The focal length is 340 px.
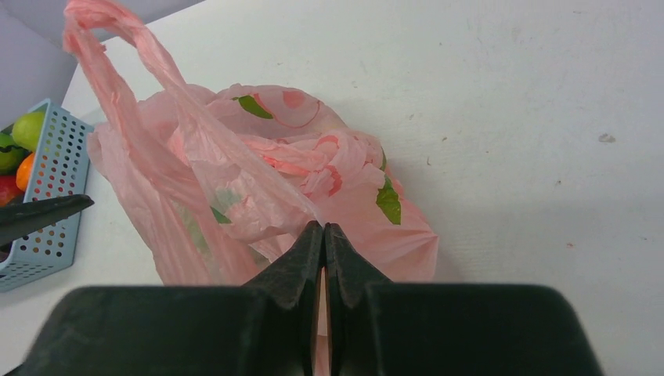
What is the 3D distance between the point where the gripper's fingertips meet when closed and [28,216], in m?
0.141

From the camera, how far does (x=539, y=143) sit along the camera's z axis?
0.300m

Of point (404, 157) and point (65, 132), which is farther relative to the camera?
point (65, 132)

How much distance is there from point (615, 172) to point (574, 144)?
37 millimetres

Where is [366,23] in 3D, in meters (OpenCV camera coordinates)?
(0.049, -0.214, 0.441)

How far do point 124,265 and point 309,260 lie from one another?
0.479 m

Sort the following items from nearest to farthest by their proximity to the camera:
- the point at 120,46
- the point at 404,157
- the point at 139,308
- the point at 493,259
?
the point at 139,308 → the point at 493,259 → the point at 404,157 → the point at 120,46

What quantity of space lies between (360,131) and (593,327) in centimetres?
26.5

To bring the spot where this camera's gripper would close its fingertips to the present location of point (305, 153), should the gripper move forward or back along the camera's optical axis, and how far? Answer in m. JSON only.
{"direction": "forward", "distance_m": 0.037}

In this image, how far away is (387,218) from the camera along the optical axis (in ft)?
0.705

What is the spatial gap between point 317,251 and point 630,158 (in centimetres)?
29.5

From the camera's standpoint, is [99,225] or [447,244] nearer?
[447,244]

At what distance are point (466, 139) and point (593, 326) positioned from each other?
18.1 centimetres

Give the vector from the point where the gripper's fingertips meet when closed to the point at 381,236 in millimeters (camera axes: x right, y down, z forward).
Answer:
(36, 13, 62)

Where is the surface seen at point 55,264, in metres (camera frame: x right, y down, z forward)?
(-0.412, 0.115, 0.504)

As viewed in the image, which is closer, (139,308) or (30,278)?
(139,308)

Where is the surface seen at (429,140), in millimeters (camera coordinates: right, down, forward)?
(102, -48, 346)

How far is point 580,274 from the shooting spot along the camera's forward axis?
255 millimetres

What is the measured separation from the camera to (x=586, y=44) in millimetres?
314

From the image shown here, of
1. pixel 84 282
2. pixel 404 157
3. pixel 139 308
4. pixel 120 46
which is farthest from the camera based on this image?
pixel 120 46

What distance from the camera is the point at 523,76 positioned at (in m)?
0.328

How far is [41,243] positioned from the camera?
0.489 meters

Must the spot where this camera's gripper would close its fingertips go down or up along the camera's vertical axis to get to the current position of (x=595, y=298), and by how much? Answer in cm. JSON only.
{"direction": "down", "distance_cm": 6.3}

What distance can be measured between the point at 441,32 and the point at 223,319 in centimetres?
42.6

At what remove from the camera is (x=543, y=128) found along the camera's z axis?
303 mm

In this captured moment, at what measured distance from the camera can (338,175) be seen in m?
0.189

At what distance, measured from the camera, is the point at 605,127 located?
0.283m
